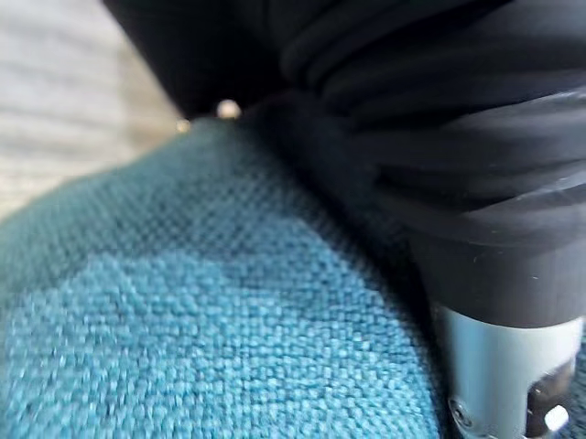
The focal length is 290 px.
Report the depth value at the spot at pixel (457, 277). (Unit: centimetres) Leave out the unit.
7.5
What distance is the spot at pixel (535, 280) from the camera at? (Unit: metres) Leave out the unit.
0.069
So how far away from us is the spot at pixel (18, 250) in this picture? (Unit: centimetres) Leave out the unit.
6.3
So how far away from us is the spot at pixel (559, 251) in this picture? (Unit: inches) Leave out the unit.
2.6
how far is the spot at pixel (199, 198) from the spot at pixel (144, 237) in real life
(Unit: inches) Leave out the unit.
0.6
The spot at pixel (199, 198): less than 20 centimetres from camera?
yes
